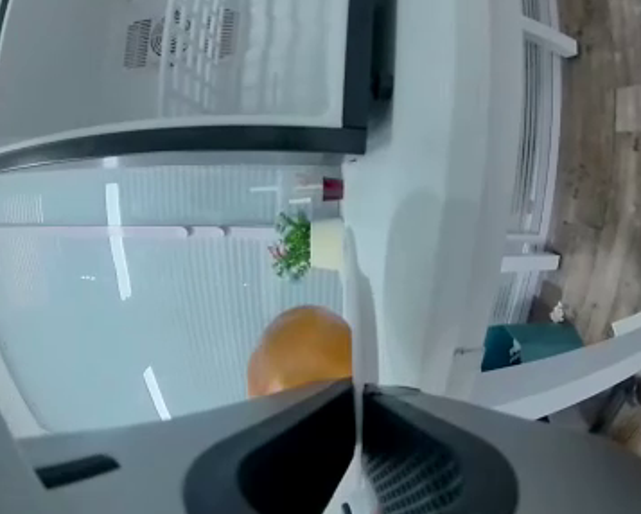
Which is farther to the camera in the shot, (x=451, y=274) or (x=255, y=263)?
(x=255, y=263)

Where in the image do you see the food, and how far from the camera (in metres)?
(300, 351), 0.131 metres

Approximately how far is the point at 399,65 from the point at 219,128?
16.1 cm

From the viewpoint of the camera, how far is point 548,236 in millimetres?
763

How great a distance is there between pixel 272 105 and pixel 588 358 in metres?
0.58

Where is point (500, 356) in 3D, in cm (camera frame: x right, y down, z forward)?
(60.5, 35.2, 77.9)

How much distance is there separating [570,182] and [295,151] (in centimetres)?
95.0

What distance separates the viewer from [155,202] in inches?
28.92

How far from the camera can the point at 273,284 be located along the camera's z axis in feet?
2.71

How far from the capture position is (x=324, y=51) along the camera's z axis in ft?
1.18

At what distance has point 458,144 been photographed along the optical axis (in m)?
0.12

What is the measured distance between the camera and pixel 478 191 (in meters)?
0.13

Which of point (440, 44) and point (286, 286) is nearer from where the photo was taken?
point (440, 44)

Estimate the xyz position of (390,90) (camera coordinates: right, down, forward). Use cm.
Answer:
(6.0, -15.1, 21.5)

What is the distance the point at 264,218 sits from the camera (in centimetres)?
75.5

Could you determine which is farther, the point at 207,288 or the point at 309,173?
the point at 207,288

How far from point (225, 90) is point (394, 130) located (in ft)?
1.02

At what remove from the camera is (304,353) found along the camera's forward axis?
0.429ft
